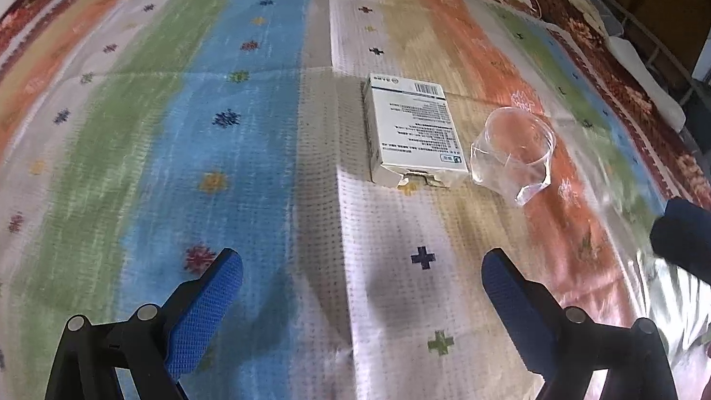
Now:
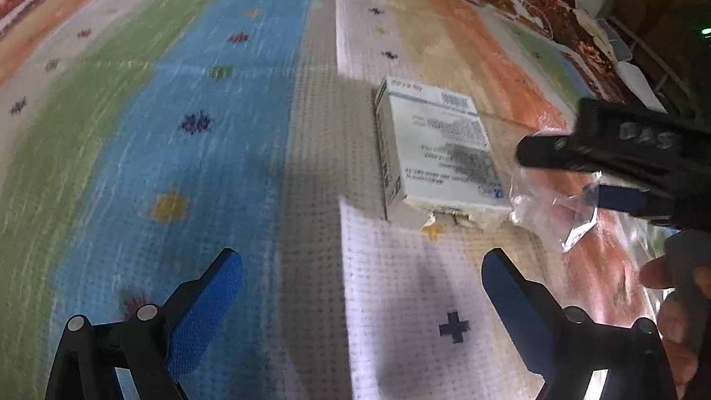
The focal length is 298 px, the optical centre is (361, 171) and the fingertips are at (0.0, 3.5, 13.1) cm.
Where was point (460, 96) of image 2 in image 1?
[431, 85]
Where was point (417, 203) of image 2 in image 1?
[391, 167]
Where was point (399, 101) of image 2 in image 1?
[379, 93]
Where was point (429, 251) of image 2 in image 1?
[404, 203]
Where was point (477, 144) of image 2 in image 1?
[442, 122]
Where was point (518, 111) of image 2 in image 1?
[491, 91]
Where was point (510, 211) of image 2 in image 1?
[468, 172]
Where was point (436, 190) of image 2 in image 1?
[406, 158]
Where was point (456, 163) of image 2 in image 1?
[423, 138]
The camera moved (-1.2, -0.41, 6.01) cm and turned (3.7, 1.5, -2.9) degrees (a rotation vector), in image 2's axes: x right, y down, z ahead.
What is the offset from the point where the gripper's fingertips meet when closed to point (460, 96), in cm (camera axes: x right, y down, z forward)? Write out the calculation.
Same point in image 1: (431, 85)
Lens distortion: small
Without the rotation = (431, 85) rotated by (-3.7, -1.5, 2.9) degrees = (425, 109)
Parallax in x = 425 - 460 = -35 px
Pixels from centre = 425 - 361 = 64 px
Depth = (focal length × move right - pixels from centre × move ahead) / parallax = (298 × (-1.2) - 64 × 6.01) / (-35) = (-357.6 - 384.64) / (-35) = -742.24 / (-35) = 21.2 cm
Right of the camera ≈ 7.5 cm
Down from the camera ≈ -5.6 cm
Offset = (right, down, depth) - fingertips = (7.5, -5.6, 21.2) - (0.0, 3.5, 13.1) = (7.5, -9.1, 8.1) cm
If I closed now, would that point be between the fingertips? no
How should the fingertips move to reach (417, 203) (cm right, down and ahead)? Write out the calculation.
Same point in image 1: (391, 167)
Lens distortion: small
Without the rotation = (391, 167) rotated by (-3.7, -1.5, 2.9) degrees = (383, 188)
Parallax in x = 383 - 417 = -34 px
Pixels from centre = 383 - 361 = 22 px
Depth = (focal length × move right - pixels from centre × move ahead) / parallax = (298 × (-1.2) - 22 × 6.01) / (-34) = (-357.6 - 132.22) / (-34) = -489.82 / (-34) = 14.4 cm
Right of the camera = (x - centre x) × depth / focal length = (417 - 361) × 14.4 / 298 = 2.7 cm
Down from the camera = (y - centre y) × depth / focal length = (203 - 171) × 14.4 / 298 = 1.5 cm
Offset = (right, down, depth) - fingertips = (2.7, 1.5, 14.4) - (0.0, 3.5, 13.1) = (2.7, -2.0, 1.3) cm
If I closed now, would that point be between the fingertips? no
